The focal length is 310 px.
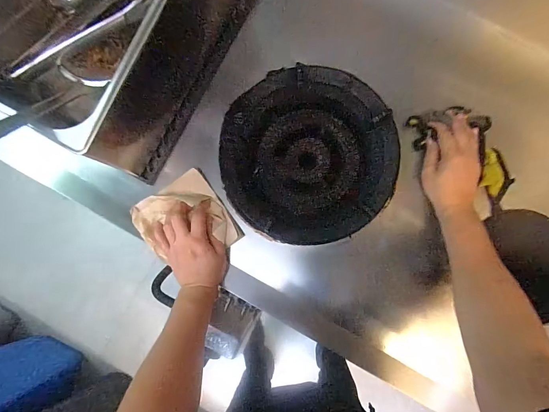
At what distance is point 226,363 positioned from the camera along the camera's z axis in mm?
1152

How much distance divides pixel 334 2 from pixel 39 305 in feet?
5.390

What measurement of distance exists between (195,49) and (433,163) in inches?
15.97

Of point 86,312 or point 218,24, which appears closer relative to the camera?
point 218,24

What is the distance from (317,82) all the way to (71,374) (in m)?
1.261

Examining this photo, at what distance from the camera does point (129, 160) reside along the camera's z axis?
0.481m

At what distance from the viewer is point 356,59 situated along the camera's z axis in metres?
0.719

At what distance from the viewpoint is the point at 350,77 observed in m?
0.519

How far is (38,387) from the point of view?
3.279ft

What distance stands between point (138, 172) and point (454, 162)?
0.490 metres

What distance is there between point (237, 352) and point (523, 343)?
39.4cm

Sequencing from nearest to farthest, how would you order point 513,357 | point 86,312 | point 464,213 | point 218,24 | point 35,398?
point 513,357, point 464,213, point 218,24, point 35,398, point 86,312

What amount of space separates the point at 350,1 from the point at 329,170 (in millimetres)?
408

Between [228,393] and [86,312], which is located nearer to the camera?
[228,393]

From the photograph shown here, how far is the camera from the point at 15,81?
0.473 metres

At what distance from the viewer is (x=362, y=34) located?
0.697m

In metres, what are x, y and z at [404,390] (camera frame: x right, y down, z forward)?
(0.197, 0.280, 0.451)

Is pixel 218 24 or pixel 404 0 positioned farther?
pixel 404 0

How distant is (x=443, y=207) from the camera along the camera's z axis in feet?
1.435

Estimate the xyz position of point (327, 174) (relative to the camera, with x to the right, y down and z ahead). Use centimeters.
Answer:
(9.0, -5.1, 53.0)

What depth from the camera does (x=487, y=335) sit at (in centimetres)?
33.8

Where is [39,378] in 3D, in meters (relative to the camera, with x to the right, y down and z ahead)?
(-0.786, 0.577, 1.037)

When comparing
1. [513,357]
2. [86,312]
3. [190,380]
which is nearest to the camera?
[513,357]
